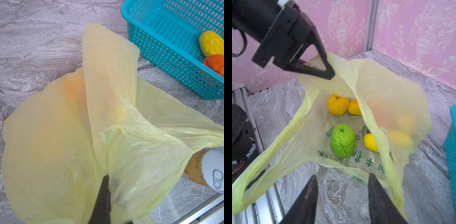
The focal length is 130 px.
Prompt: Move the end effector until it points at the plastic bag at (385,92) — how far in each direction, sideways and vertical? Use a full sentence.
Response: The alignment correction needed for the plastic bag at (385,92) in the gripper's frame is 8.2 centimetres right and 0.8 centimetres up.

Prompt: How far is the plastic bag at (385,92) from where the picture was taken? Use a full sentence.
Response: In camera coordinates, the plastic bag at (385,92) has a depth of 23.2 centimetres.

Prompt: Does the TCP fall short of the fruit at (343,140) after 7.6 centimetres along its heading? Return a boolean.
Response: True

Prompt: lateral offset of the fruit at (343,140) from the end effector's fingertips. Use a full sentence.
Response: For the fingers to line up with the fruit at (343,140), the hand should shift 0.6 centimetres right.

